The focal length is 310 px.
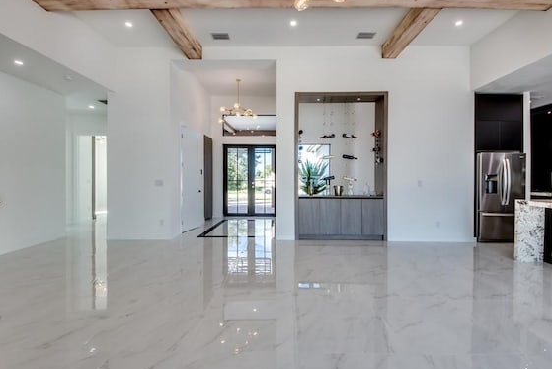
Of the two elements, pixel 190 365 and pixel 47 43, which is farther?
pixel 47 43

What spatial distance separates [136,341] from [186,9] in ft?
14.0

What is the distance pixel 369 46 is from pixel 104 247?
19.7 ft

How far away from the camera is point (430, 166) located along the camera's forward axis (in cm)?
595

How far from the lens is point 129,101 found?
5.98 meters

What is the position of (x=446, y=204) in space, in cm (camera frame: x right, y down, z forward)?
(320, 37, 595)

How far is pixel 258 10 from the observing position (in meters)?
4.55

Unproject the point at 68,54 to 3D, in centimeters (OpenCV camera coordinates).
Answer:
(-314, -195, 468)

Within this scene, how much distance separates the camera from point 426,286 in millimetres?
3483

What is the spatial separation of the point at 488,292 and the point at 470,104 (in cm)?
396

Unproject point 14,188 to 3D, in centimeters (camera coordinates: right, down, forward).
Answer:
(-442, 7, 515)

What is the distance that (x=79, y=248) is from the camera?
530 centimetres

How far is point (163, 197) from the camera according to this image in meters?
5.96

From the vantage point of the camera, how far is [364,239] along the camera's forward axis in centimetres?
599

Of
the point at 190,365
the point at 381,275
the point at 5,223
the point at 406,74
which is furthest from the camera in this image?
the point at 406,74

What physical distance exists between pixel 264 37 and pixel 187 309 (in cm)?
456

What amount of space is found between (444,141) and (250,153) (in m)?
5.34

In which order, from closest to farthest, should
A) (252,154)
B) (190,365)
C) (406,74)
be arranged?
(190,365)
(406,74)
(252,154)

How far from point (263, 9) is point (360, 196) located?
3.56m

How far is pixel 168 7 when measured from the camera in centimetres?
413

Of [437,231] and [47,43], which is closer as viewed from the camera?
[47,43]

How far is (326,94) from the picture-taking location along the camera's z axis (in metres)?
5.92
